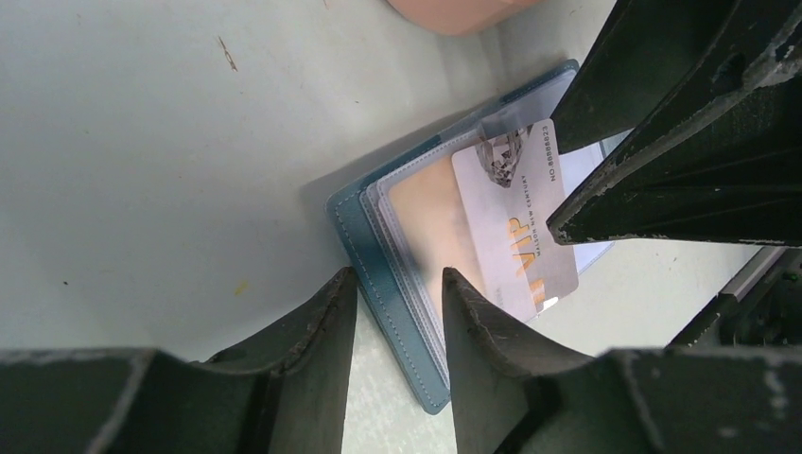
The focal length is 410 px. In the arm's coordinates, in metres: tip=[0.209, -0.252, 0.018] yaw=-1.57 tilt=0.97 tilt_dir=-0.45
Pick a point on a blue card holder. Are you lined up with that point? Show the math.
Blue card holder: at (349, 217)
Going straight down, the gripper lands at: (391, 275)
Gap right in the image ≈ -0.016 m
Gap up in the image ≈ 0.022 m
Image right, in the arm's axes = (cos(yaw), sin(yaw)) = (cos(-1.57), sin(-1.57)) = (0.001, -1.000)
Image up, in the arm's axes = (-sin(yaw), cos(yaw)) = (1.000, 0.001)
Move = gap right × image right + gap up × image up = -0.016 × (0.001, -1.000) + 0.022 × (1.000, 0.001) = (0.022, 0.016) m
Target = tip + move = (0.209, -0.252) + (0.022, 0.016) = (0.231, -0.236) m
Length of the move = √(0.022² + 0.016²) = 0.027 m
Lined up (within 0.02 m)? 0.027 ≥ 0.02, so no
